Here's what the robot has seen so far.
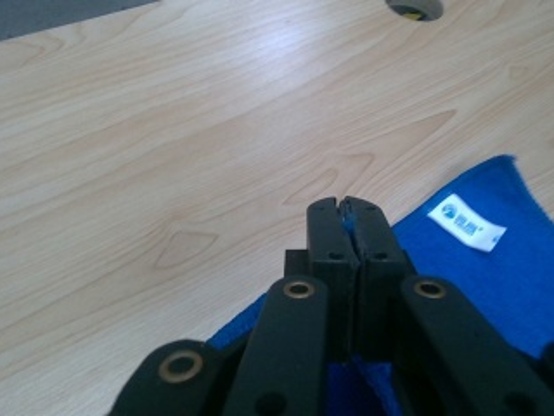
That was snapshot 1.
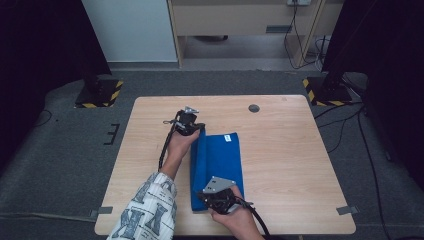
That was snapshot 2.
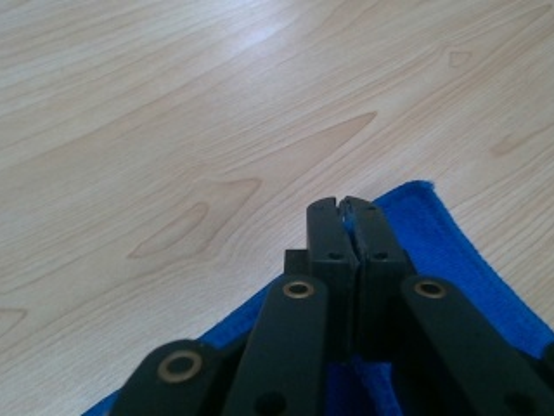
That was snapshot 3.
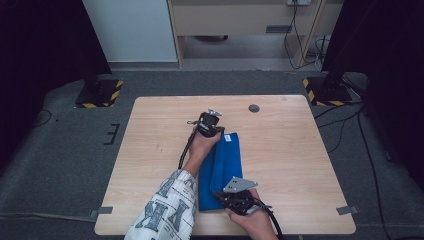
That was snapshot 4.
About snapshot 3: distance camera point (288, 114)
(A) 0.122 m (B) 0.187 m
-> (B)
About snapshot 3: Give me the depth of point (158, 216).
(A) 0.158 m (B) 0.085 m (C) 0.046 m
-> (A)
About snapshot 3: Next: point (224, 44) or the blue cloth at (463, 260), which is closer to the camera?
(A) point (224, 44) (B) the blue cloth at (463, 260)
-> (B)
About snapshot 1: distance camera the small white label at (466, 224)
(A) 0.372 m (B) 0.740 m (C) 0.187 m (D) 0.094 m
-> (C)
